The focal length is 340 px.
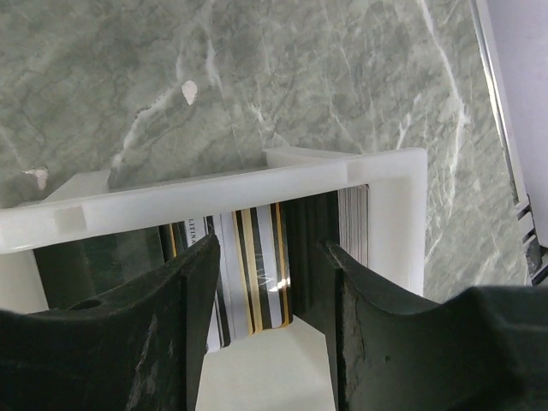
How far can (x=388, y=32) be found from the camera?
0.668 ft

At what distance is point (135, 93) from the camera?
0.513ft

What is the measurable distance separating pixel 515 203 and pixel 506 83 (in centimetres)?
11.2

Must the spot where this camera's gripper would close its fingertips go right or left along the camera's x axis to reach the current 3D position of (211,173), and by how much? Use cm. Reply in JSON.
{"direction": "left", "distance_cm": 3.3}

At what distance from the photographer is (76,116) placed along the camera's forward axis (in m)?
0.149

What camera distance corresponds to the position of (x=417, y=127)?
227 millimetres

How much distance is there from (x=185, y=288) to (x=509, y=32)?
31.2 cm

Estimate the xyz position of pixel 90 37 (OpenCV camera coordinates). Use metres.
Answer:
(-0.083, -0.072, 0.145)

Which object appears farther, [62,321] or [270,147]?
[270,147]

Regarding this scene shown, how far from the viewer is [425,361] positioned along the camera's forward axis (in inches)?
1.57

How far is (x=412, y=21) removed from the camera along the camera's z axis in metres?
0.209

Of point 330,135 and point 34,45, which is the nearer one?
point 34,45

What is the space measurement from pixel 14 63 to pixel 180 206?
0.348 ft

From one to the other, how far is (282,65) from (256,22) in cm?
2.5

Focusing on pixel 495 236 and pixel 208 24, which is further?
pixel 495 236

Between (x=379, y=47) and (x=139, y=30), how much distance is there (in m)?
0.135

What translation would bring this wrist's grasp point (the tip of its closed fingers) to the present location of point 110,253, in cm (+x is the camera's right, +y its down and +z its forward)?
(-7.4, 0.6, 0.2)

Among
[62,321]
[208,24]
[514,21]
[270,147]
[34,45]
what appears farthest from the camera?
[514,21]

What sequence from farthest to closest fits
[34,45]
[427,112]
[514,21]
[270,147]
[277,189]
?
[514,21]
[427,112]
[270,147]
[34,45]
[277,189]

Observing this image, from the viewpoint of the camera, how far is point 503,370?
0.097 ft

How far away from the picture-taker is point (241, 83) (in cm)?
17.5

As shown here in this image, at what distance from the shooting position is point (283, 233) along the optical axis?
18.0 centimetres

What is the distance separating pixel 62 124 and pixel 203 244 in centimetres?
8.4

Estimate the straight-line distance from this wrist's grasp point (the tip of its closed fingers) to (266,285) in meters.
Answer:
0.043

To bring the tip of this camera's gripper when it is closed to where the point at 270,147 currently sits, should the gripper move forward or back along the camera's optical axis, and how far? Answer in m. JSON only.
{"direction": "forward", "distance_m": 0.038}

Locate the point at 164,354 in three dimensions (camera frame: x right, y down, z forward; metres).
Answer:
(-0.025, 0.033, 0.073)

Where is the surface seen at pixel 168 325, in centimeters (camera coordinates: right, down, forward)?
(-2.5, 2.8, 7.6)
